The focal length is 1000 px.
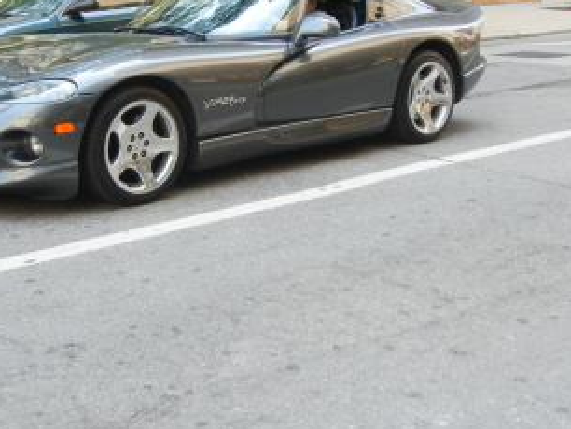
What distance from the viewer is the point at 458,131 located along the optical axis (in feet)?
28.2

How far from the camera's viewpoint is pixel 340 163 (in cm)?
720

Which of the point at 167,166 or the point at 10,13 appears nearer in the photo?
the point at 167,166

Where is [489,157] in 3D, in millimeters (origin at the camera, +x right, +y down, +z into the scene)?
(1506, -428, 7536)

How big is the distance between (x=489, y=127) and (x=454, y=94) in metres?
0.69

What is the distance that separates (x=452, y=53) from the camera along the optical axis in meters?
8.07

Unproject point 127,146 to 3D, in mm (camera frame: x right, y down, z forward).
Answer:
(-931, -402, 5844)

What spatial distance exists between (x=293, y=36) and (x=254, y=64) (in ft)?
1.49

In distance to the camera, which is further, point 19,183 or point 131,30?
point 131,30

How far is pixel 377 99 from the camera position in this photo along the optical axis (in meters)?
7.43

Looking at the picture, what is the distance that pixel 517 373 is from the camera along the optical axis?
12.6ft

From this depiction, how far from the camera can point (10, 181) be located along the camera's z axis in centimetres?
542

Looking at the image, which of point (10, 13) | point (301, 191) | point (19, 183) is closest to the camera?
point (19, 183)

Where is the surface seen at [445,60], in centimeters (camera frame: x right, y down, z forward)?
(127, -123, 805)

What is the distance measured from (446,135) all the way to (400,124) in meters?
0.76

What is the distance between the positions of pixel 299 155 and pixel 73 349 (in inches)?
151

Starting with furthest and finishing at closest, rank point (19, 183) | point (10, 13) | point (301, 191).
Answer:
point (10, 13) → point (301, 191) → point (19, 183)

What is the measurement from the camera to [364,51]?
23.7 feet

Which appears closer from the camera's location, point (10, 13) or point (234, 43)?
point (234, 43)

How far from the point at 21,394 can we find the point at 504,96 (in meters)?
8.27

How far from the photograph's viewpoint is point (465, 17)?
327 inches

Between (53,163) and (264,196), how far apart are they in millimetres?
1402

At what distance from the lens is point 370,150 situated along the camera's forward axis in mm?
7680
